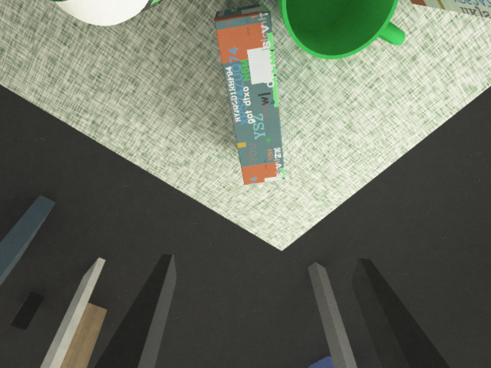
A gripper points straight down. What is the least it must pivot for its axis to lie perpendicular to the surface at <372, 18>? 86 degrees
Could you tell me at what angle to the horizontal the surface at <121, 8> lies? 60 degrees
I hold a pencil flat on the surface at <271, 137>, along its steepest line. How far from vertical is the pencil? 90 degrees
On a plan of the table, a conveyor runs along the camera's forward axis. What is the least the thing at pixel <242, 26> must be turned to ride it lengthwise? 5 degrees
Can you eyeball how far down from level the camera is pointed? 55 degrees
